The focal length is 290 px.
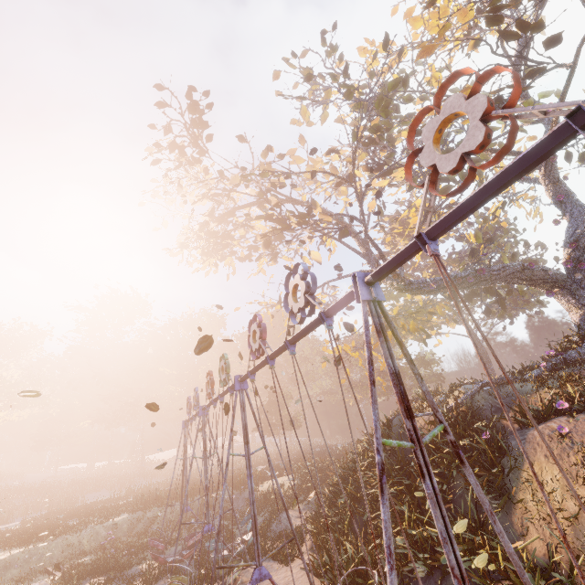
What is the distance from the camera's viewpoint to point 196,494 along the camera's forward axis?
24.3m

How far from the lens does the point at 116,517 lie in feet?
69.0

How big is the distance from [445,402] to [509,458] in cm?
575

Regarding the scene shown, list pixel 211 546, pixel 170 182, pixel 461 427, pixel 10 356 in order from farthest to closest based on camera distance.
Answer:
pixel 10 356, pixel 170 182, pixel 211 546, pixel 461 427

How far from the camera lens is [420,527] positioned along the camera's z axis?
8523 millimetres

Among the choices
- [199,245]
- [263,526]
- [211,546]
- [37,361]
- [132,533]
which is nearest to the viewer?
[211,546]

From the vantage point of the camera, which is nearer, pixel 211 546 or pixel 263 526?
pixel 211 546

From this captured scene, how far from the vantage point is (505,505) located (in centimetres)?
817

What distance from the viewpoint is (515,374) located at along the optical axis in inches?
554

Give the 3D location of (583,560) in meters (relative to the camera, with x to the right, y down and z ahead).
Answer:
(6.35, 5.85, 6.38)

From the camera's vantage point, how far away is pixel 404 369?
43781mm

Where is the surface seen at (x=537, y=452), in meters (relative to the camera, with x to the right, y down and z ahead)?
(7.18, 4.71, 8.59)

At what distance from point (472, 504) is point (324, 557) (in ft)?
16.9

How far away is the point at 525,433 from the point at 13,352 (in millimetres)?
72506

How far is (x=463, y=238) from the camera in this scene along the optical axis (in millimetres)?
35594

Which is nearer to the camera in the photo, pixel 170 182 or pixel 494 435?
pixel 494 435

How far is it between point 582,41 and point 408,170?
14.6 meters

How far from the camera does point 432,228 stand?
301 centimetres

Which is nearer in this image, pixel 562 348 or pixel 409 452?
pixel 409 452

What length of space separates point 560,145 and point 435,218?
2049cm

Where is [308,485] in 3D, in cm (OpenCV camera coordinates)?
(115, 1388, 2100)

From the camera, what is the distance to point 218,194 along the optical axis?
21.5 m

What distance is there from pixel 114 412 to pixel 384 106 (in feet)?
209
